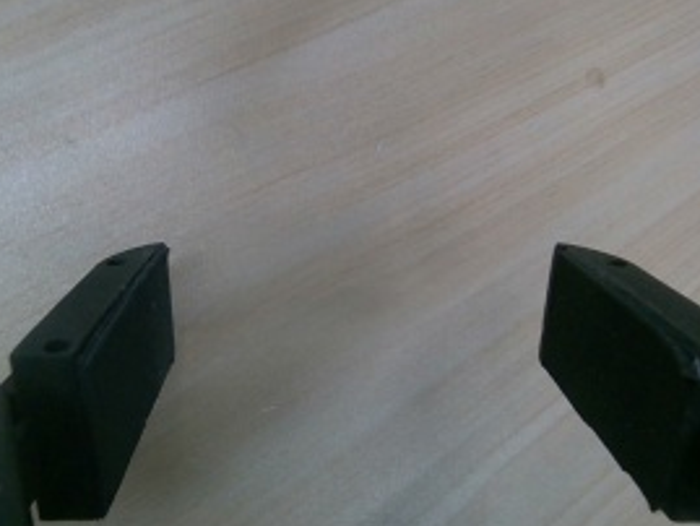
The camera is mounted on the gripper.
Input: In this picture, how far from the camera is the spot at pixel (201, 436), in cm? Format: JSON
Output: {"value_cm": 11.0}
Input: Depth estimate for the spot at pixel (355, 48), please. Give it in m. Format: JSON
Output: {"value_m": 0.129}
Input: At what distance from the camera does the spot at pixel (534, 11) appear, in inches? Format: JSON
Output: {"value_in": 5.9}
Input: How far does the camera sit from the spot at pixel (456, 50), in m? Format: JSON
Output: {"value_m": 0.140}
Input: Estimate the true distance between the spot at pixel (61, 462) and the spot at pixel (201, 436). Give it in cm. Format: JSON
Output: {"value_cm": 4.7}
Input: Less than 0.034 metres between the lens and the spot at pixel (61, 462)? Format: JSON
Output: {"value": false}
